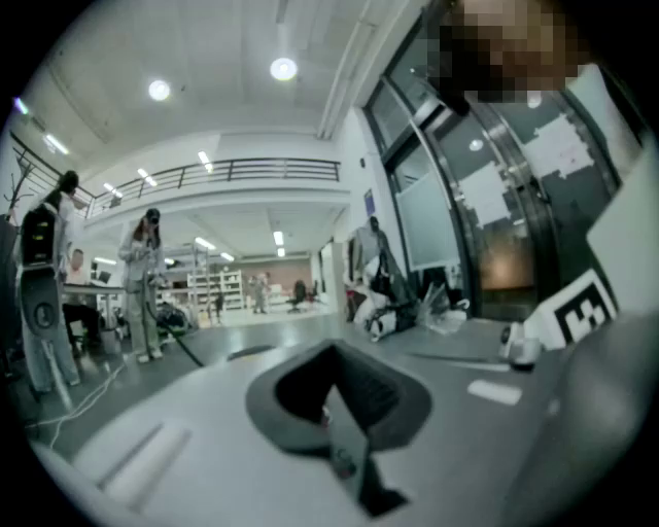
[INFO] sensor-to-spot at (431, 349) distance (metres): 1.0
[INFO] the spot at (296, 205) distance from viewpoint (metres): 3.2
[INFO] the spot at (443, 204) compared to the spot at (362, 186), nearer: spot at (443, 204)
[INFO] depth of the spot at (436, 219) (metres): 1.8
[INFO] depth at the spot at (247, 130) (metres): 2.9
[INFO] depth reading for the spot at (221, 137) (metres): 2.8
